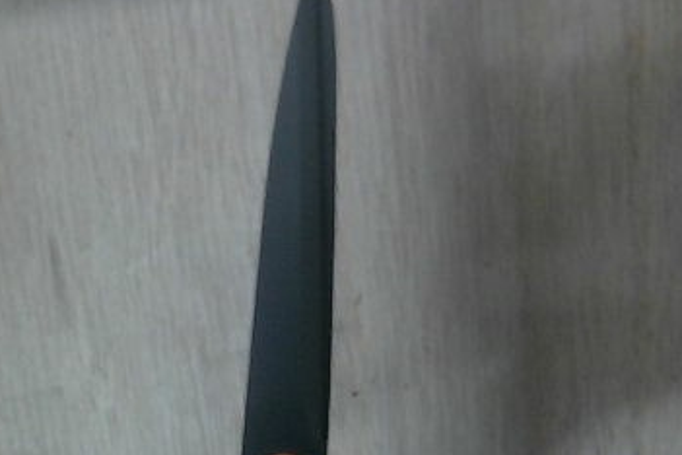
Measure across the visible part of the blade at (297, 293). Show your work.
Actual size ≈ 1.2 cm
Opposite edges: (257, 292), (331, 294)
Apparent size = √((331 − 257)² + (294 − 292)²) = 74 px
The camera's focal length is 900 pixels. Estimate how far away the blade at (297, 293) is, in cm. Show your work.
Distance = focal length × actual size ÷ apparent size = 900 × 1.2 ÷ 74 = 14.6 cm
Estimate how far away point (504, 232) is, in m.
0.18
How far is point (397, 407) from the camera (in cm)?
18.7
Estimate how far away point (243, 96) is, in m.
0.18
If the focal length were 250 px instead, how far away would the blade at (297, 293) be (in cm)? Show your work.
Distance = focal length × actual size ÷ apparent size = 250 × 1.2 ÷ 74 = 4.1 cm
